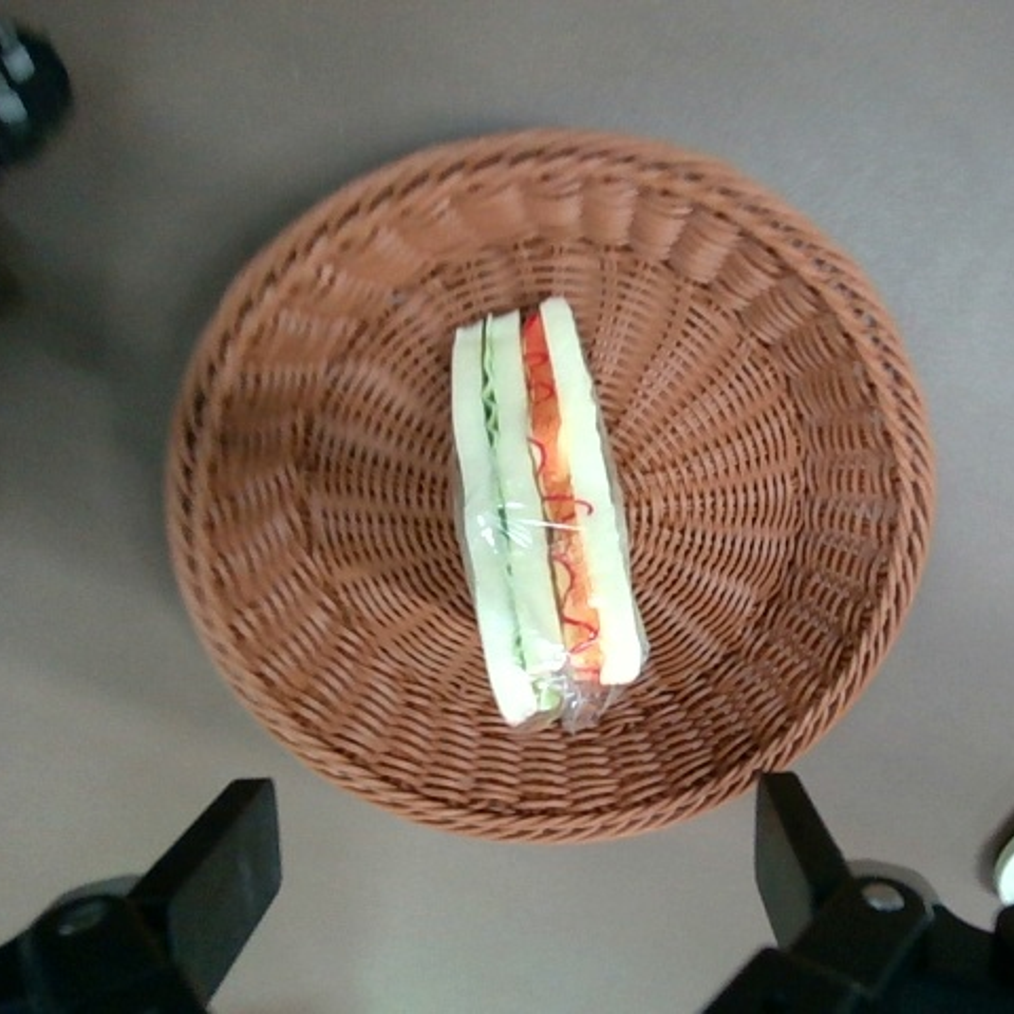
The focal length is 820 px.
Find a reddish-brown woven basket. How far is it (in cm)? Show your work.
Position in the image: (746, 353)
Edge pixels: (170, 485), (930, 485)
Size in the image = 930 - 170 = 760 px
Actual size ≈ 28.5 cm
Distance from the camera = focal length × actual size / size in the image = 820 × 28.5 / 760 = 30.8 cm
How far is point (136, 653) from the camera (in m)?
0.371
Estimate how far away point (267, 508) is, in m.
0.330
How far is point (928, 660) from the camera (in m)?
0.421
